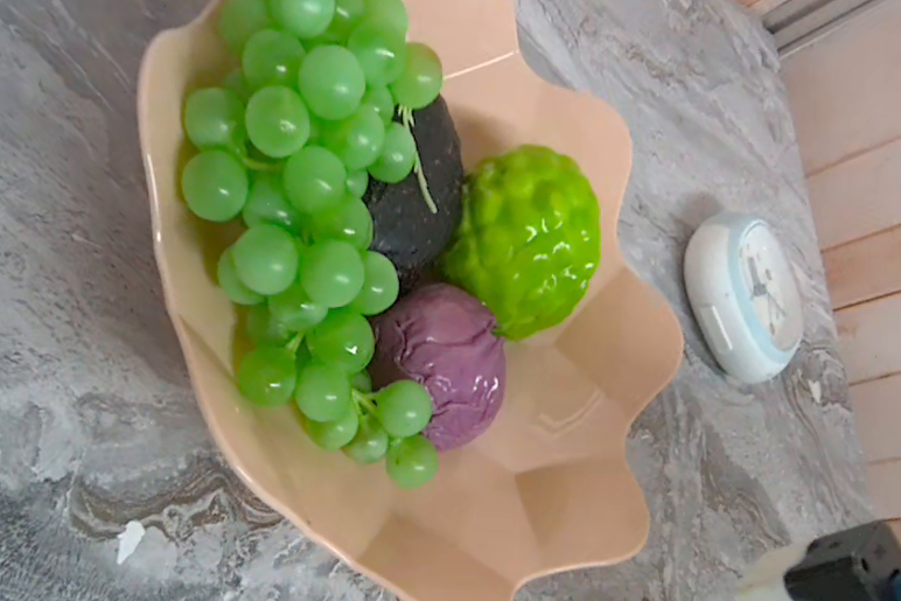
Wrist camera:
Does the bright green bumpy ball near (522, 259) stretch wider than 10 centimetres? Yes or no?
no
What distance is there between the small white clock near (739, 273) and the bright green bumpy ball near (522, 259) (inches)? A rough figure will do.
10
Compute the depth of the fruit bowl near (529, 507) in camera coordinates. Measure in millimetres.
319
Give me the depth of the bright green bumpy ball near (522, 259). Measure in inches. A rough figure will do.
12
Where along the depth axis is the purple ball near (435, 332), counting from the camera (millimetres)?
281
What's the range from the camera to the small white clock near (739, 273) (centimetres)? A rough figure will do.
49
